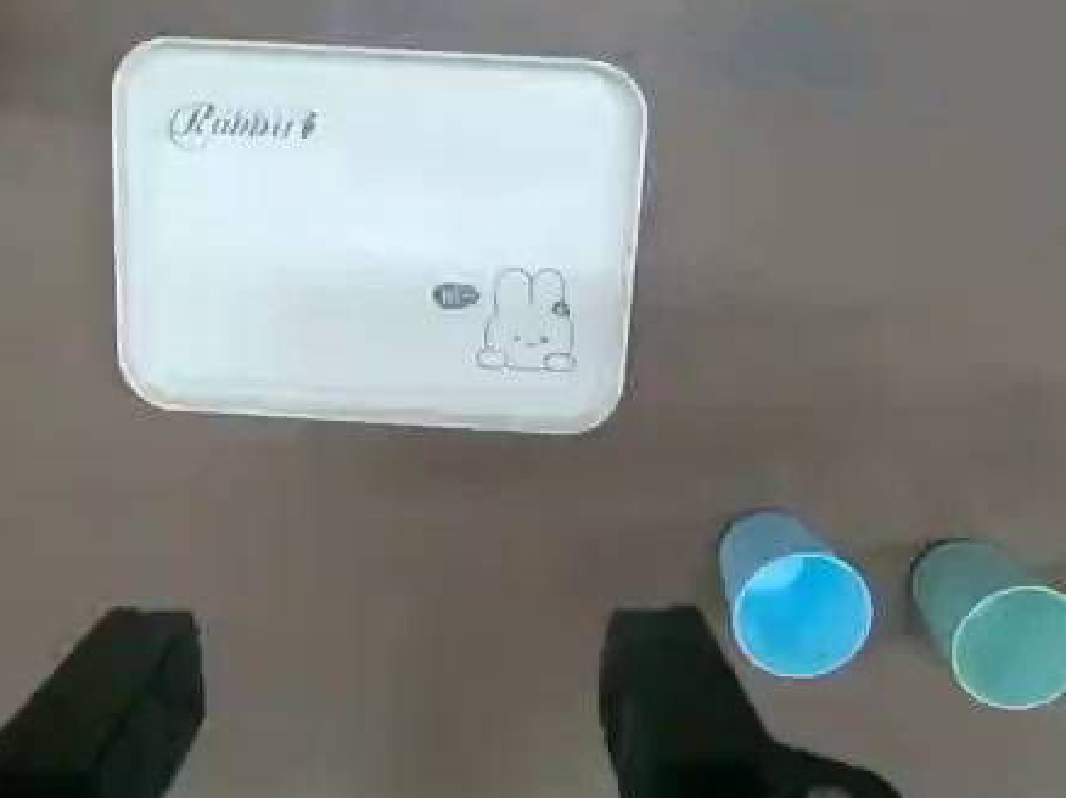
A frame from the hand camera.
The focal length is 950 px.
the white tray width (real) - 31.1 centimeters
the white tray seen at [383, 237] → the blue cup seen at [799, 597] length - 33.6 centimeters
sensor-to-blue cup seen at [799, 597] distance - 57.7 centimeters
lens-to-green cup seen at [1001, 628] distance - 55.6 centimeters
